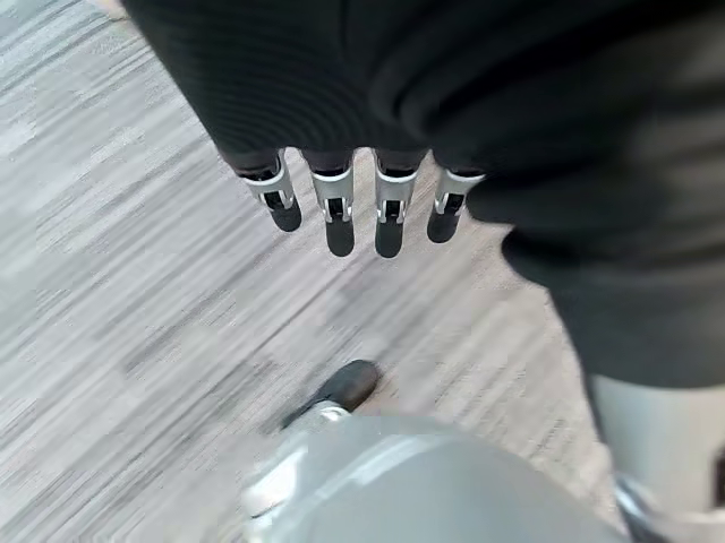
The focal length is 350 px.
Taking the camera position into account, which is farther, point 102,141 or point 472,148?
point 102,141

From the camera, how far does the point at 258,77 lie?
0.065 m

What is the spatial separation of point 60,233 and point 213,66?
0.709m

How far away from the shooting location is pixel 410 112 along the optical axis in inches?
2.69

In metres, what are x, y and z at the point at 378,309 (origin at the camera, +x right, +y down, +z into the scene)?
(0.014, 0.027, 0.593)

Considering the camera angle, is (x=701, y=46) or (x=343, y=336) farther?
(x=343, y=336)

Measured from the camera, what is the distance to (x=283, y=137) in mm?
86

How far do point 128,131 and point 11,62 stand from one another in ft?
0.901

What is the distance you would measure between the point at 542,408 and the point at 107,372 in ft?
2.272

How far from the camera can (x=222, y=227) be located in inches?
23.49

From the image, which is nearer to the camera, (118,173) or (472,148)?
(472,148)

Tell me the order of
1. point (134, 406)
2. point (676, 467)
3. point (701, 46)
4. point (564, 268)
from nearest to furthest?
point (701, 46) < point (564, 268) < point (676, 467) < point (134, 406)

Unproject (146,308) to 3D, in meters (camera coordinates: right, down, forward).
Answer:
(-0.355, 0.023, 0.564)

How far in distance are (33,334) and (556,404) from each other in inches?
33.23

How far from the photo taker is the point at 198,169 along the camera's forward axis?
61.6 cm

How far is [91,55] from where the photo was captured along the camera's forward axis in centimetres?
64.8

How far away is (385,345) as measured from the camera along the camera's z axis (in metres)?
0.584

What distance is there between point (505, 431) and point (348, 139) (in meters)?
0.599

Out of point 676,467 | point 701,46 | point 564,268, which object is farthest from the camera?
point 676,467

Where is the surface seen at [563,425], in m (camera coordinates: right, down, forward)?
(0.318, 0.219, 0.587)

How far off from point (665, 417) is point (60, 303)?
735 mm

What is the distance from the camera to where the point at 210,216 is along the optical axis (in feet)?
1.965

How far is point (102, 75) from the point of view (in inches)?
25.26
